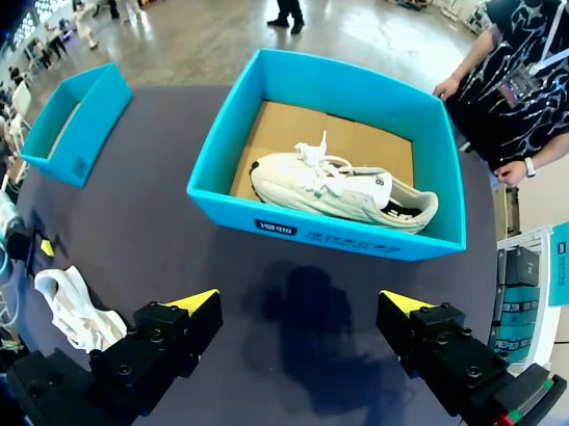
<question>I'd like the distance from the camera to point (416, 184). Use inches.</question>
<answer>15.4 inches.</answer>
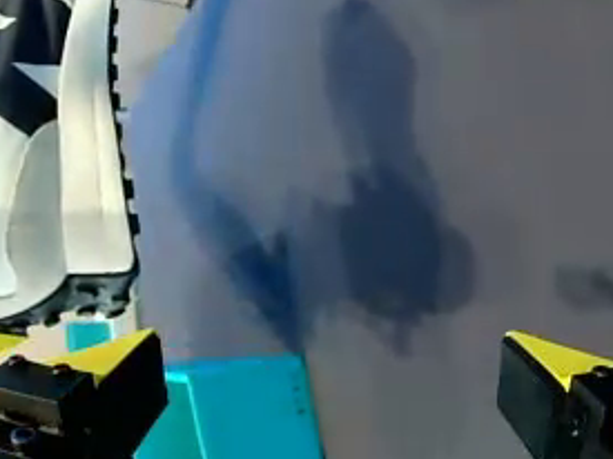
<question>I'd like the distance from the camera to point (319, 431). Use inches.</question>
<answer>20.0 inches.</answer>
